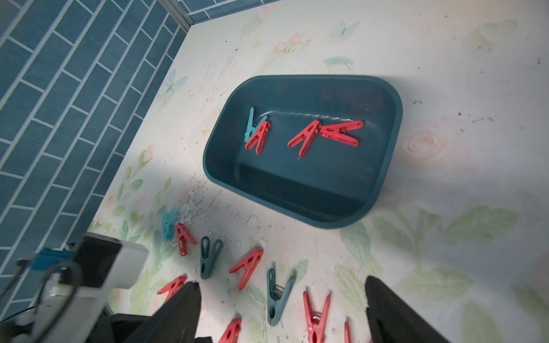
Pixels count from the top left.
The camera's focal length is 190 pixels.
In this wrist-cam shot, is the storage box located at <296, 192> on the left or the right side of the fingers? Pretty sure it's right.
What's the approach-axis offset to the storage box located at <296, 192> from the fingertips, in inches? Around 6.9 inches to go.
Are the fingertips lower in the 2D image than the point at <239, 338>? No.
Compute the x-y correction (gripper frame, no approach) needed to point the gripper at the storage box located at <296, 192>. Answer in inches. Go 1.1 inches to the right and 2.1 inches down.
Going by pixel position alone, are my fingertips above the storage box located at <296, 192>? No.
